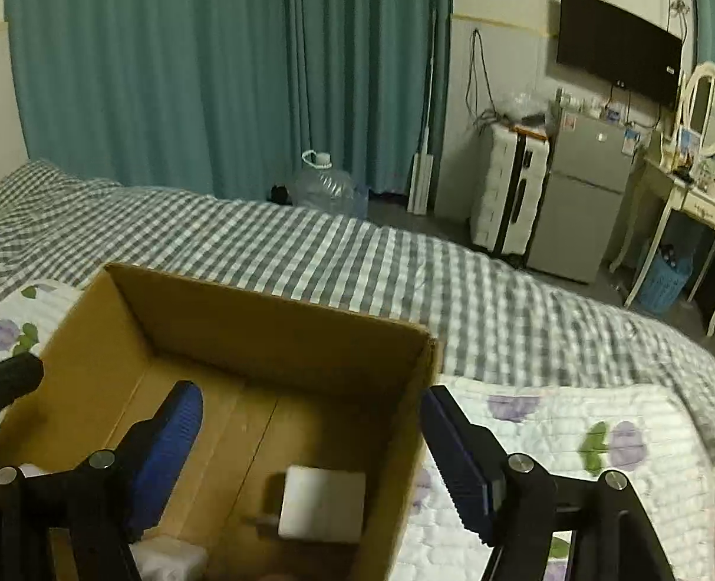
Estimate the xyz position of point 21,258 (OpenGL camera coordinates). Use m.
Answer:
(-0.453, 0.045, -0.335)

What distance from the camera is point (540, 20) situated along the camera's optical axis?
4.135 feet

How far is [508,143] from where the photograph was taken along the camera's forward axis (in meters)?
1.34

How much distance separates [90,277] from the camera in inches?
13.24

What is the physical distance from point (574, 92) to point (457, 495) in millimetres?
2005

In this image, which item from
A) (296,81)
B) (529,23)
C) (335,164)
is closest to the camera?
(529,23)

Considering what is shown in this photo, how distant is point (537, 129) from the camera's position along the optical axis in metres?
1.30

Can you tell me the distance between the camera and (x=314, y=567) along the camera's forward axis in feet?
0.59

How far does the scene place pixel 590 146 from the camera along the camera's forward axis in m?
1.24

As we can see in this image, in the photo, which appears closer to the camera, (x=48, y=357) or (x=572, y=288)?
(x=48, y=357)

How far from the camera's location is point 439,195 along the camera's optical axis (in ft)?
6.68

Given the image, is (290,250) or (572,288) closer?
(290,250)

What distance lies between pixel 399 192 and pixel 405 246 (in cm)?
183.8

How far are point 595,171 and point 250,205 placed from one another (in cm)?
151.3

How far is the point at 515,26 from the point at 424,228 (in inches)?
48.85

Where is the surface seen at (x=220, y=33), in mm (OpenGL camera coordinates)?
(-554, 1127, -1207)

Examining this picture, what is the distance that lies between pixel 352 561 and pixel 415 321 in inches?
8.07

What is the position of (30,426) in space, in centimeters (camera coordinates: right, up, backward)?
(-19.3, -8.4, -14.1)

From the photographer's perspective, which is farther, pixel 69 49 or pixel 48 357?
pixel 69 49

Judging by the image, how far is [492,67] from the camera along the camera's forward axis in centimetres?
150.7

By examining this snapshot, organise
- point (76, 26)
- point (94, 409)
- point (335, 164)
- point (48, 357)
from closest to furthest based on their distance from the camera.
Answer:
point (48, 357) < point (94, 409) < point (76, 26) < point (335, 164)

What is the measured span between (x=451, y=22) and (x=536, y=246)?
1204mm

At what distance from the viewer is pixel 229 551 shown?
18.1cm
